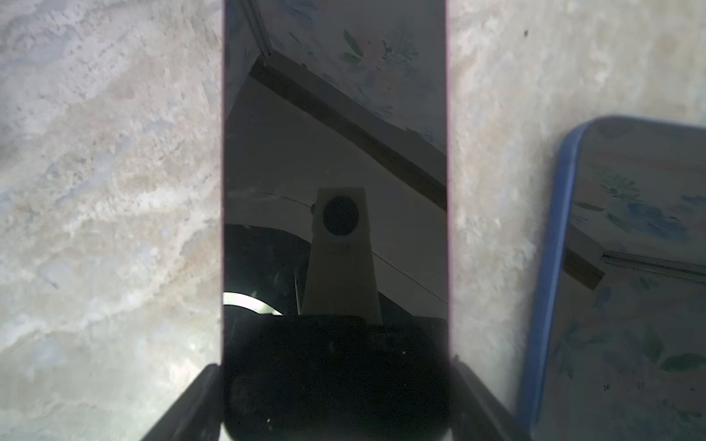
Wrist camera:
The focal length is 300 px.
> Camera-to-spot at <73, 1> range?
approximately 10.2 cm
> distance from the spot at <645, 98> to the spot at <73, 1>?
approximately 20.3 cm
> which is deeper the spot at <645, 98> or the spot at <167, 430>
the spot at <645, 98>
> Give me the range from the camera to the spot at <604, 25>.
approximately 10.4 cm
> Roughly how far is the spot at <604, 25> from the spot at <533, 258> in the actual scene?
approximately 7.7 cm
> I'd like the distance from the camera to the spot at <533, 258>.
approximately 10.2 cm
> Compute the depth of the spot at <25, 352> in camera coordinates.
approximately 10.1 cm
